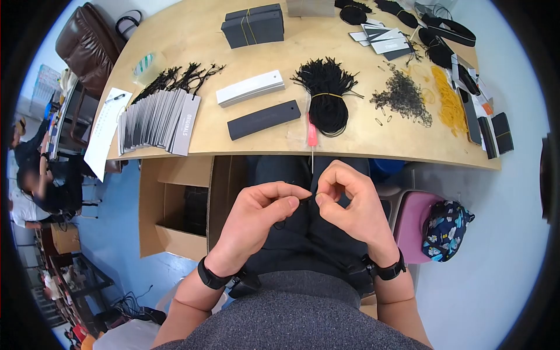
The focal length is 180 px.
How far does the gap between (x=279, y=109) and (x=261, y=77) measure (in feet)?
0.250

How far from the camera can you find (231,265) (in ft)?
0.729

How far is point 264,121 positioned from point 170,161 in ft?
2.178

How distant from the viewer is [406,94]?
0.286 m

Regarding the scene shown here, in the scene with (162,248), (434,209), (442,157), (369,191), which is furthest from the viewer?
(162,248)

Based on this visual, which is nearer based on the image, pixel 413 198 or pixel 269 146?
pixel 269 146

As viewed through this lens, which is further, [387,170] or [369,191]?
[387,170]

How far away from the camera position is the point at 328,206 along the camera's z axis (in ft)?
0.644

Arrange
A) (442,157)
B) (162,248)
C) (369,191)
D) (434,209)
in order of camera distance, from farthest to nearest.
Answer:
(162,248), (434,209), (442,157), (369,191)

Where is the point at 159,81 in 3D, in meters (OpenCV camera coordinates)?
(-0.315, -0.253, 0.333)

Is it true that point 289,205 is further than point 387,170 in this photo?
No

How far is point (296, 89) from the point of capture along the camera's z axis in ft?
0.998

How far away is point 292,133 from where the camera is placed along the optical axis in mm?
296

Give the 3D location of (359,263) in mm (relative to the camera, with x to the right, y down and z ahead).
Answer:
(129, 139, 253)

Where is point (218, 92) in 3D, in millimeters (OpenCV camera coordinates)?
(-119, -165, 297)

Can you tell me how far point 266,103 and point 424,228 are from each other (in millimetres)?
660

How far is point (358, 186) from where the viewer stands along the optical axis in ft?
0.645

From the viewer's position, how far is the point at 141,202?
0.573 metres

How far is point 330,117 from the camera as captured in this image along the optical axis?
0.909 feet

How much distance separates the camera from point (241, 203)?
0.711ft

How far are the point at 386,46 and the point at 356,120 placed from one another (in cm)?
25.2

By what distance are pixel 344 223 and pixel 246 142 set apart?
207mm

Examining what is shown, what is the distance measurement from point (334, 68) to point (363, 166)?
23.0 cm
